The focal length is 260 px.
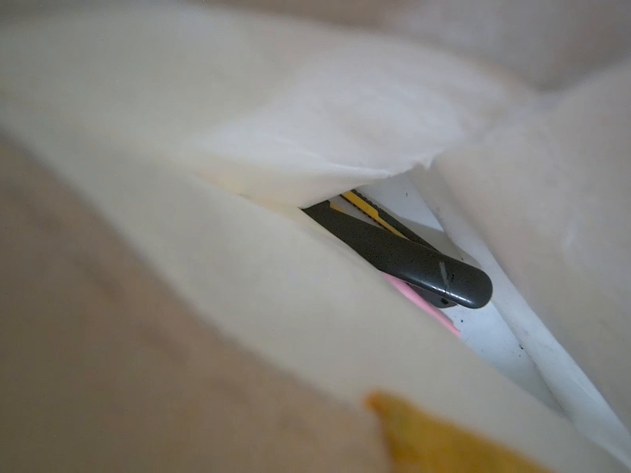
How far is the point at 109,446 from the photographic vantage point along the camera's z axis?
0.222ft

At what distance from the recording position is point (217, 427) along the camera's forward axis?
8.2 centimetres

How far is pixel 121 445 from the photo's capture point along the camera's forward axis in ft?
0.224

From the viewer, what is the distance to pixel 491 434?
70mm

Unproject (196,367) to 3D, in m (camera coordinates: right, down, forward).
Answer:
(-0.039, 0.041, 0.092)

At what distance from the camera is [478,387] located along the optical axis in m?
0.125

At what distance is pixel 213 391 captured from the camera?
89 mm

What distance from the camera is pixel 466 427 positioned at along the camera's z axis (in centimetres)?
8.3

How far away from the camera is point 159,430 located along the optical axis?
72mm

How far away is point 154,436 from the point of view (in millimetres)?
71
